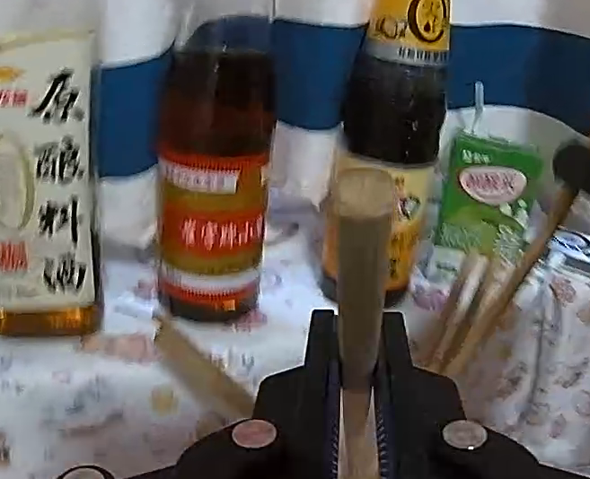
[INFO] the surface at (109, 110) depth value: 27 centimetres.
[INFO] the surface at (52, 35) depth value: 21 centimetres.
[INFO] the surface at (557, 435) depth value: 51 centimetres.
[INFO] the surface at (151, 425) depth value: 29 centimetres.
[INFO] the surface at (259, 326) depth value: 32 centimetres.
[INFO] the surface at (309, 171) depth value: 33 centimetres.
